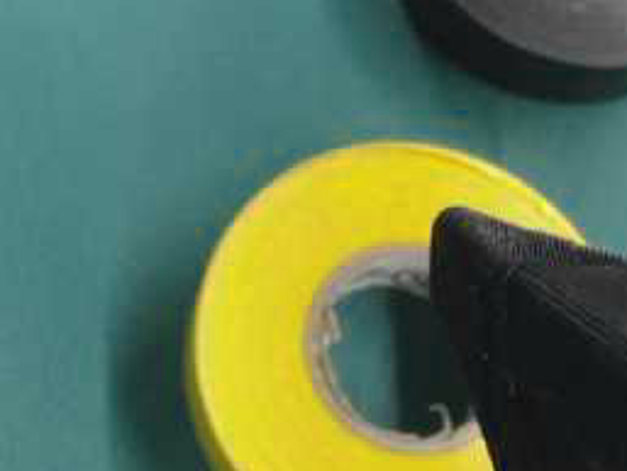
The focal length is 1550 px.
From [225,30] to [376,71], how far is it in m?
0.030

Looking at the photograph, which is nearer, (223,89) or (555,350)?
(555,350)

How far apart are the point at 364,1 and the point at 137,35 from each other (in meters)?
0.046

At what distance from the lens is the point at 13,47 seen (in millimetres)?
289

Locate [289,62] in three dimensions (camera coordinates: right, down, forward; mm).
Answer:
(-5, -33, 299)

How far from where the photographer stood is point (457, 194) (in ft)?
0.905

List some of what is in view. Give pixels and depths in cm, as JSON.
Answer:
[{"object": "yellow roll", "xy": [389, 362], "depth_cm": 28.5}]

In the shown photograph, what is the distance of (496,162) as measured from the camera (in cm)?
30.1

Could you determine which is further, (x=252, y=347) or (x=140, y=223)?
(x=140, y=223)

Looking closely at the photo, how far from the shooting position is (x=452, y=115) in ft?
0.992

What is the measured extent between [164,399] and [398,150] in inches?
2.37

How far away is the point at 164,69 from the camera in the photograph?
294 millimetres

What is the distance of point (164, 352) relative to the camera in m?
0.277

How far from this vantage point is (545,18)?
29.2cm

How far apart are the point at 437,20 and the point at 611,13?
32 millimetres

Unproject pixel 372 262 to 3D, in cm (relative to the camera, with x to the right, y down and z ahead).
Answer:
(1.0, 0.5, 27.0)

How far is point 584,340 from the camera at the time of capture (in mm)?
123

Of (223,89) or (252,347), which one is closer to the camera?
(252,347)
